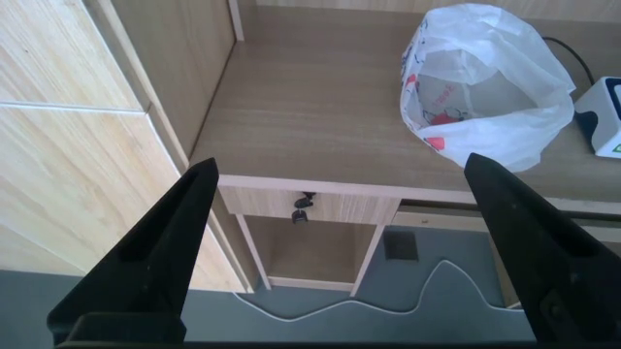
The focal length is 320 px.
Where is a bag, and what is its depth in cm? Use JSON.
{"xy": [486, 87], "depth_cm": 56.0}
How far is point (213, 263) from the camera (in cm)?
78.2
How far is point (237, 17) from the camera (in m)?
0.593
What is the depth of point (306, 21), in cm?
67.9
